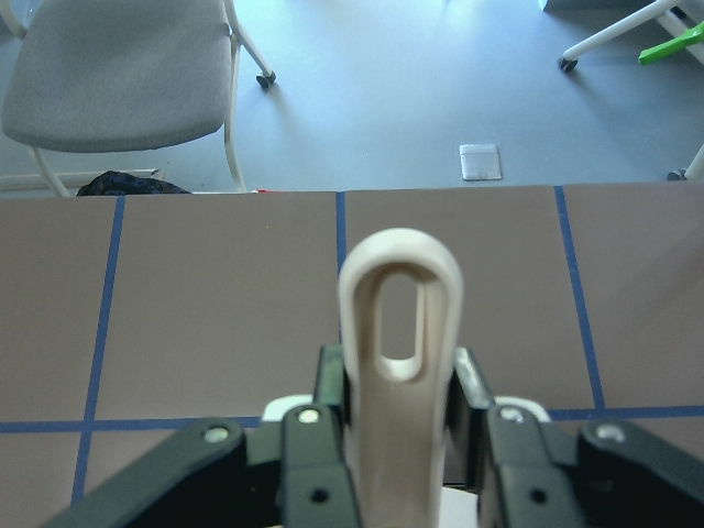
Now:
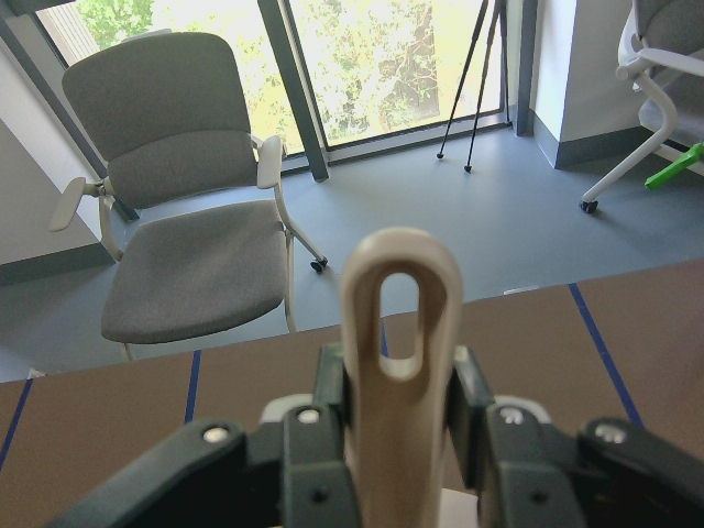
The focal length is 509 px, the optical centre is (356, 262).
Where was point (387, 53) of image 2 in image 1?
out of view
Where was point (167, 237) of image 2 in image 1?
[83, 18]
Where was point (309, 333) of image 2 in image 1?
[258, 196]
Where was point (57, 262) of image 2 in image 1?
out of view
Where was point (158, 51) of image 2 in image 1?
out of view
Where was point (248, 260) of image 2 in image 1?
[184, 68]
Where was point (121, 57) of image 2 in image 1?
out of view
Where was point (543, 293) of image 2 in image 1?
[527, 191]
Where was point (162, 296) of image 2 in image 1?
[77, 96]
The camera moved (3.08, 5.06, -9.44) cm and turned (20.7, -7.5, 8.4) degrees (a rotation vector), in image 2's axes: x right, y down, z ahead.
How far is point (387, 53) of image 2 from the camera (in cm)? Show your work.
Same point in image 1: out of view, so can't triangulate
Estimated depth ≈ 200.5 cm
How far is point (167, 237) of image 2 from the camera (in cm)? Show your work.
Same point in image 1: (83, 18)
Lens distortion: small
Without the rotation = (83, 18) rotated by (-20.7, 7.5, -8.4) degrees = (166, 256)
Parallax in y = 256 − 237 = 19 px
Pixels from centre = 256 − 262 = -6 px
Depth = (focal length × move down − pixels from centre × move ahead) ÷ parallax = (509 × 5.06 − (-6) × (-9.44)) ÷ 19 = (2575.54 − 56.64) ÷ 19 = 2518.9 ÷ 19 = 132.6 cm
